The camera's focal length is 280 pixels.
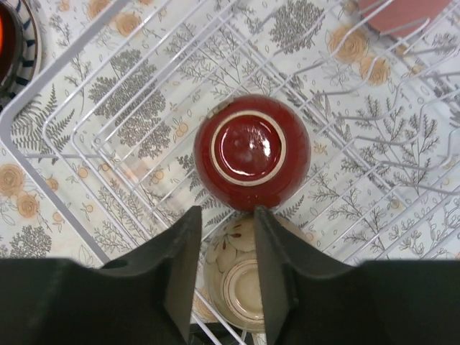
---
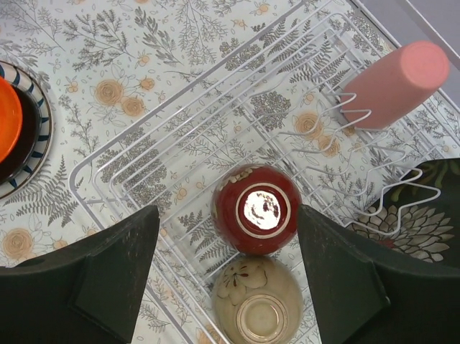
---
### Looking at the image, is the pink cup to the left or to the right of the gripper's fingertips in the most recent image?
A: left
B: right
B: right

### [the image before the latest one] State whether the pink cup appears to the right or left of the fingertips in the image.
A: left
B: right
B: right

